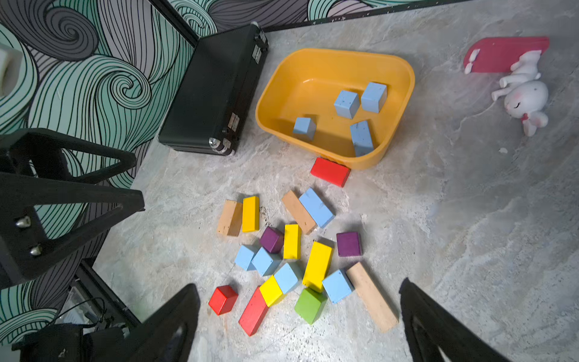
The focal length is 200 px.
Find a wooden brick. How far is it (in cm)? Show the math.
Pixel: (230, 220)
Edges: (220, 215), (241, 221)
Span in pixels = √((241 − 220)² + (221 − 215)²) = 22 px
Actual span ≈ 4.0 cm
Distance = focal length × actual span / span in pixels = 200 × 4.0 / 22 = 36.4 cm
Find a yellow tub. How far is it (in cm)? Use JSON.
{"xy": [308, 80], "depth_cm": 42.9}
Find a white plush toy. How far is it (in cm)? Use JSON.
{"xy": [525, 91], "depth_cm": 23.8}
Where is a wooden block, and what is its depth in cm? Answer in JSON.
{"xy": [384, 318], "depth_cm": 24.9}
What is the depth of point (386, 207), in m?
0.300
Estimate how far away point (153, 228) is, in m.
0.499
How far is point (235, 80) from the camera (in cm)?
44.0
